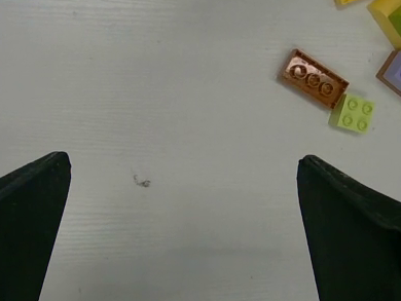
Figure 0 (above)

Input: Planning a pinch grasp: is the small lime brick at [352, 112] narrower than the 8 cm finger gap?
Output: yes
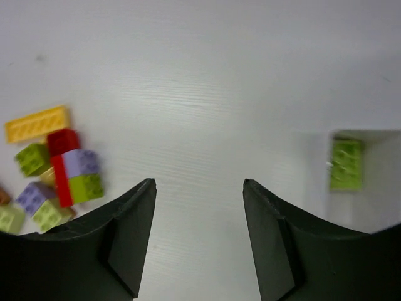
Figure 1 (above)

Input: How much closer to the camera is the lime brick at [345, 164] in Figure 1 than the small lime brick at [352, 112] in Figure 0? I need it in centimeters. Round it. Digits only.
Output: 14
